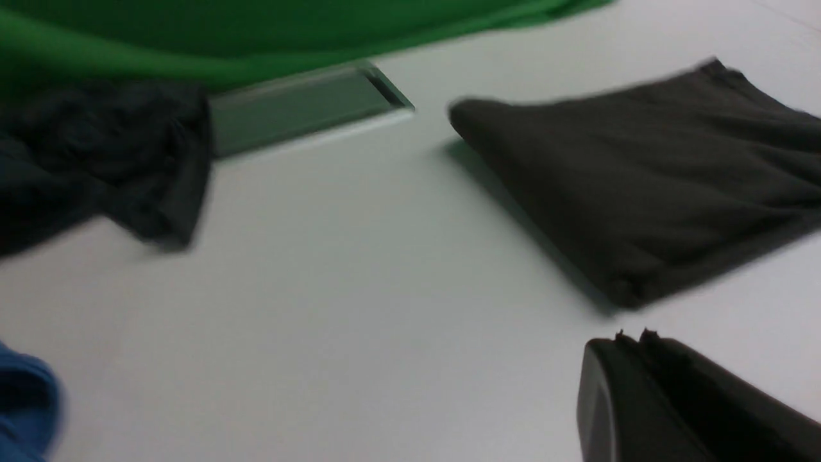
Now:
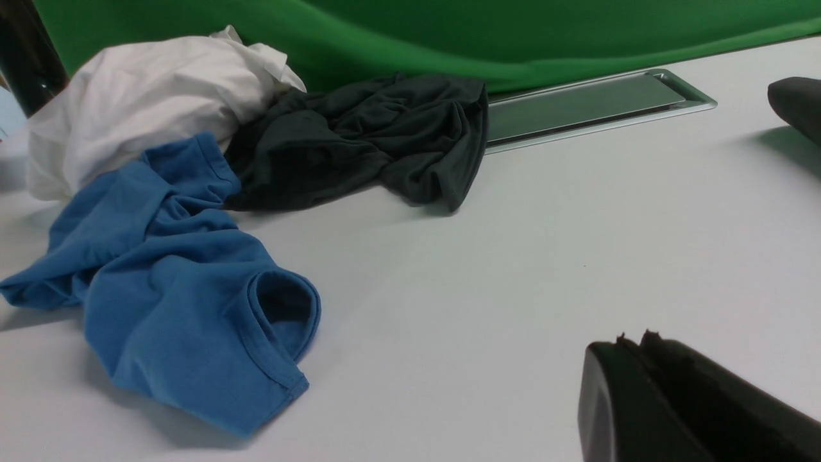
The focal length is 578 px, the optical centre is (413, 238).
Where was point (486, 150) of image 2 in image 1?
[215, 166]
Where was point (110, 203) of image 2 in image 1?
out of view
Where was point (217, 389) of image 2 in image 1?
out of view
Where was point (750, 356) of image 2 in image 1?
[432, 365]
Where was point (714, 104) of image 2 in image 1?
[412, 108]
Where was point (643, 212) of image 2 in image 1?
[358, 231]
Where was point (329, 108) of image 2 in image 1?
[28, 127]
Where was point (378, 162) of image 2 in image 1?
[97, 192]
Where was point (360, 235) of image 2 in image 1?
[89, 279]
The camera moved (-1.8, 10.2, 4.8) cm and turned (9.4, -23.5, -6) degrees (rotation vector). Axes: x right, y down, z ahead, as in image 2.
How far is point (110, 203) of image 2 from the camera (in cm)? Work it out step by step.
Match in image 1: out of view, so can't triangulate
Estimated depth: about 46.5 cm
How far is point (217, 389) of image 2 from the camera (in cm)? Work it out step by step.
Match in image 1: out of view, so can't triangulate
Estimated depth: about 33.3 cm
